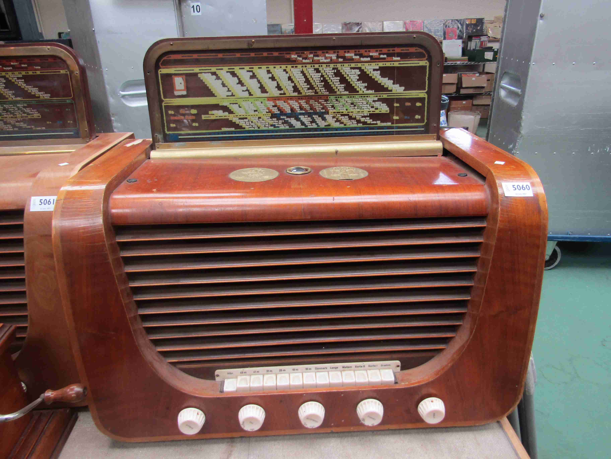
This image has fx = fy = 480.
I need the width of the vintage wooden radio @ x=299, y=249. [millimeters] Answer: Something like 607 mm.
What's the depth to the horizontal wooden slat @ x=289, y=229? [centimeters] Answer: 56.6 cm, roughly.
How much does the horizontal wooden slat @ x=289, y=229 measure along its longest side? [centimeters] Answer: Somewhere around 42.9 cm.
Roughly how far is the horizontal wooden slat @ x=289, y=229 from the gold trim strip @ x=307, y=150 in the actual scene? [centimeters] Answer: They're about 22.4 cm apart.
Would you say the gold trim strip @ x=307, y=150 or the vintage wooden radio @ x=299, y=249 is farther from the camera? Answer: The gold trim strip is deeper.
